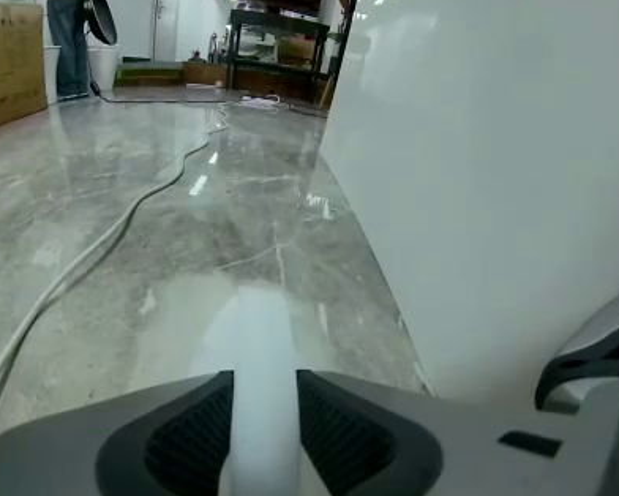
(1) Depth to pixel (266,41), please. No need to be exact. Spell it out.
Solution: Two hundred fifty-four centimetres.
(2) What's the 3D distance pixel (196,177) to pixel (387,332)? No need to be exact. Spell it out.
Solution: Thirty-seven centimetres.
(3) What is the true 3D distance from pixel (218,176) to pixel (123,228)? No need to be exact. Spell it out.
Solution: Twenty-one centimetres.
